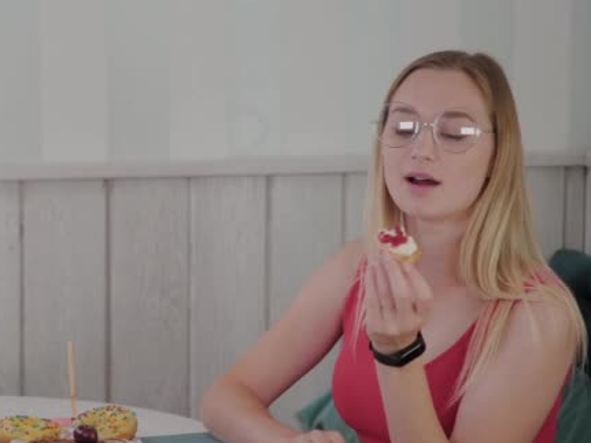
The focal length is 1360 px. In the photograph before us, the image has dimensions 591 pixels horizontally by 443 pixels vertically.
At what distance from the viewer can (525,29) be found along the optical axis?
317cm

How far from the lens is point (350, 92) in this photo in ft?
9.98

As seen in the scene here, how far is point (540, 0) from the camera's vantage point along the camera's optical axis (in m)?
3.17

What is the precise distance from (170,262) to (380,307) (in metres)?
1.17

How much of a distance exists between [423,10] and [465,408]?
1.27 metres

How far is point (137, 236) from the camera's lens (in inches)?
116

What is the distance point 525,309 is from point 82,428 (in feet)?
2.33

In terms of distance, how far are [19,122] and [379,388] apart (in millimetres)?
1049

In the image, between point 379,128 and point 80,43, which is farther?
point 80,43

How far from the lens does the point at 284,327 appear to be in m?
2.47

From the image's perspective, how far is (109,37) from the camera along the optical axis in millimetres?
2854

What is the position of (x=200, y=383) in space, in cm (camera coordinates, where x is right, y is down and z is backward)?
(-21, 36, -303)

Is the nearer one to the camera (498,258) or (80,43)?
(498,258)

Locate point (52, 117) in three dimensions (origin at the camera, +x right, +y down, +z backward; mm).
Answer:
(-504, -216, -2829)

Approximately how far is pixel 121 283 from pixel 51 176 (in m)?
0.28

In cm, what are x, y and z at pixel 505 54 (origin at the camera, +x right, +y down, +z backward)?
(49, -39, -316)

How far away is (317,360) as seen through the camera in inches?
98.1

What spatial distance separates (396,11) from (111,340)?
0.97 m

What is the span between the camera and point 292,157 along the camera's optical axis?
9.86 feet

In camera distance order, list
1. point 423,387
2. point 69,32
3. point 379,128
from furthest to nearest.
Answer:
point 69,32, point 379,128, point 423,387

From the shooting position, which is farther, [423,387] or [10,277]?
[10,277]

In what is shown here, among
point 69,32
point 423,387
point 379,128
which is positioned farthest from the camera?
point 69,32

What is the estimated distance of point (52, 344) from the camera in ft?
9.53
